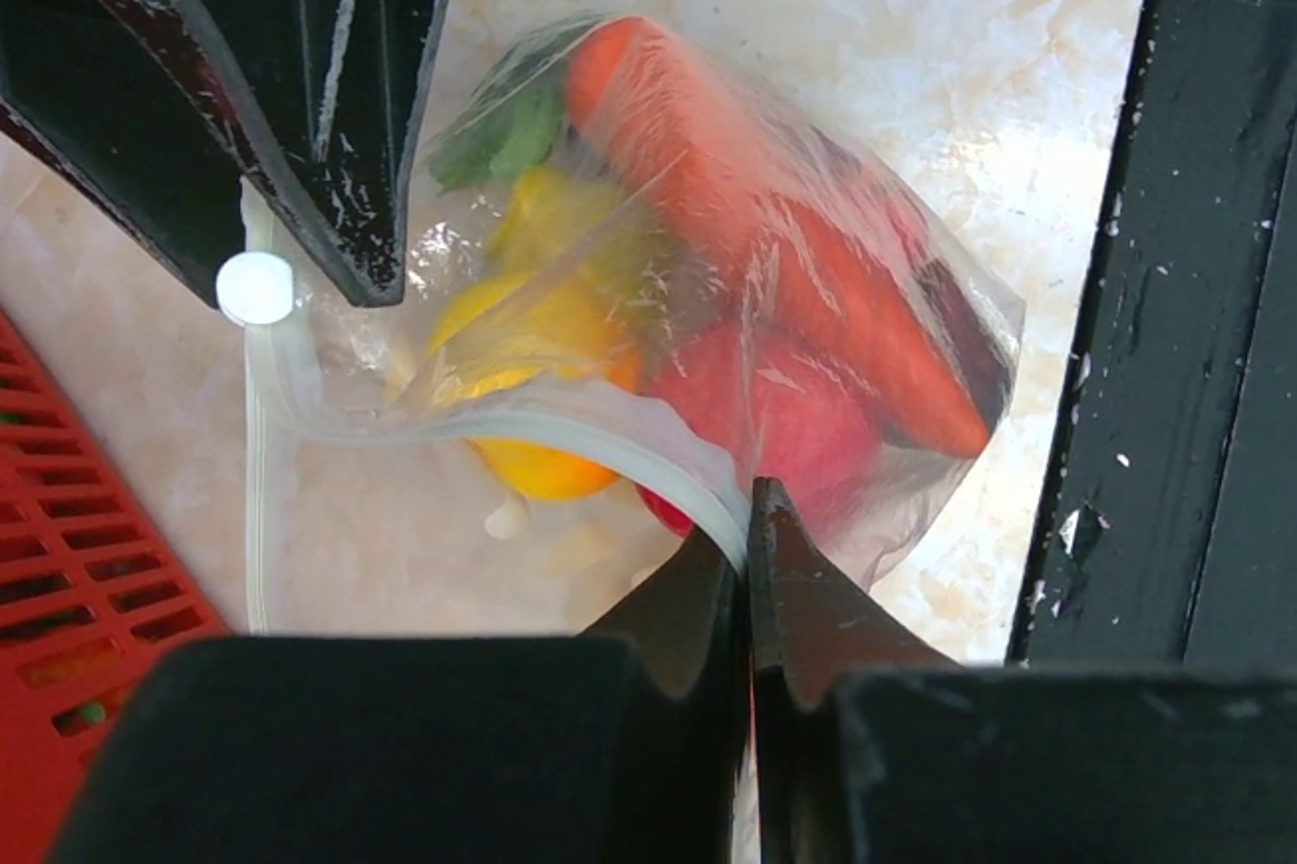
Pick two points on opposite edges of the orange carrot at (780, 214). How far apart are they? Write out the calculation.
Physical span ~ 14.7 cm
Edge pixels: (578, 44), (943, 351)
Span in the image = sqrt((943 - 578)**2 + (351 - 44)**2) = 477 px
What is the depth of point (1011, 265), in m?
0.349
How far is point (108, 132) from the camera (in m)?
0.177
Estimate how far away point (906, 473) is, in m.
0.254
